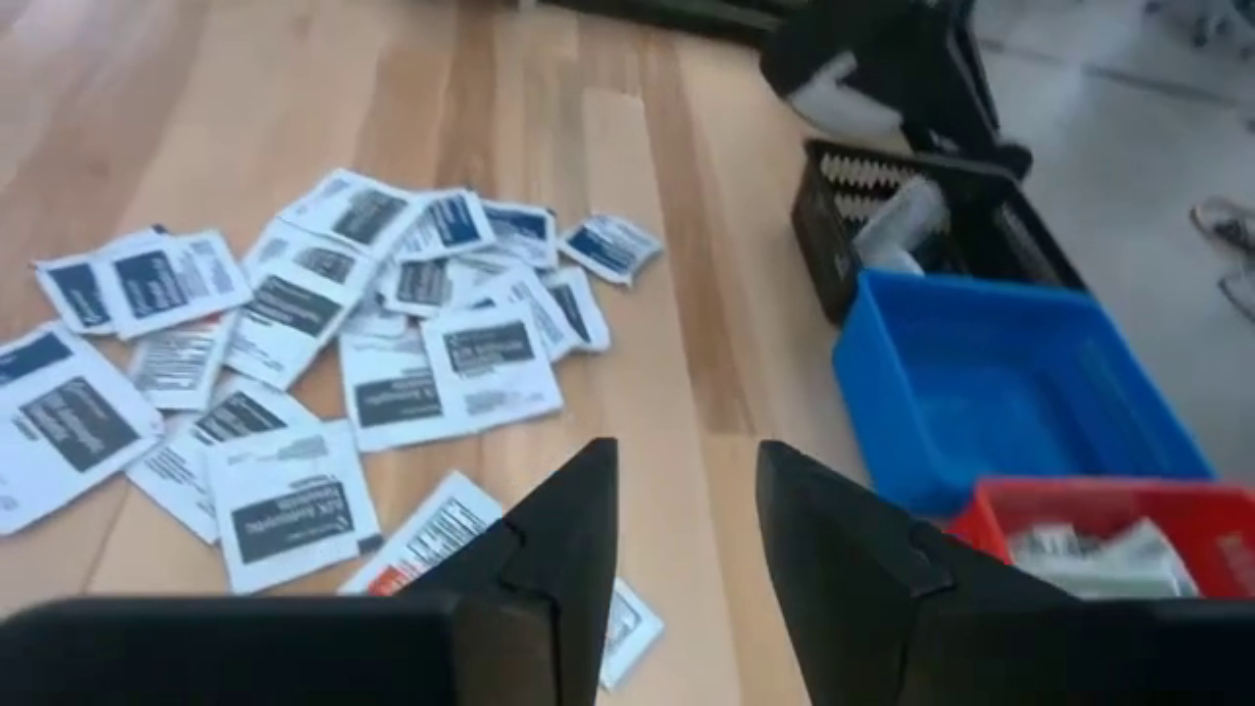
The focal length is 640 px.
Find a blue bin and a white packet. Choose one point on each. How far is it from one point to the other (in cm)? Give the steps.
Blue bin: pixel (1001, 389), depth ~ 36.3 cm
White packet: pixel (299, 522), depth ~ 23.0 cm
Offset in the image plane ~ 33.4 cm
Depth offset = 36.3 - 23.0 = 13.3 cm
Total distance = sqrt(offset in the image plane**2 + depth offset**2) = sqrt(33.4**2 + 13.3**2) = 36.0 cm
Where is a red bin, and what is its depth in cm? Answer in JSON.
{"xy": [1201, 512], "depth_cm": 28.6}
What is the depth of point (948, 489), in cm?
25.2
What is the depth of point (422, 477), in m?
0.25
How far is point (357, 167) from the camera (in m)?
0.34
